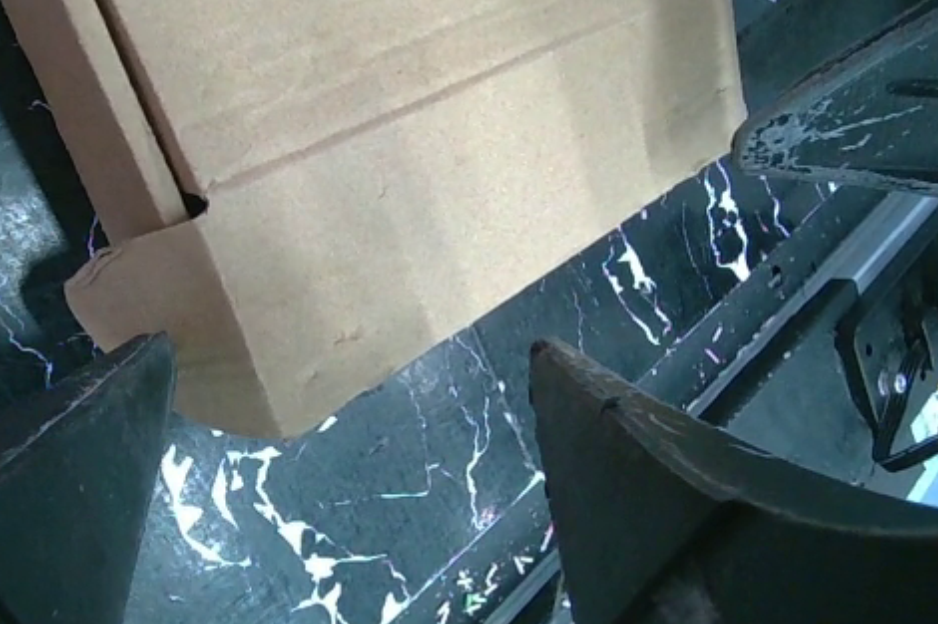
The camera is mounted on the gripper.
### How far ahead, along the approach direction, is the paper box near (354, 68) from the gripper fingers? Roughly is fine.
Around 5 centimetres forward.

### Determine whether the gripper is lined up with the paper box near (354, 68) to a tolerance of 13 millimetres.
no

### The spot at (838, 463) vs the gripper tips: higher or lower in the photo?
The spot at (838, 463) is lower in the photo.

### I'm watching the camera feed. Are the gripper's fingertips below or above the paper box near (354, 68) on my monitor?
In the 2D image, the gripper's fingertips are below the paper box near (354, 68).

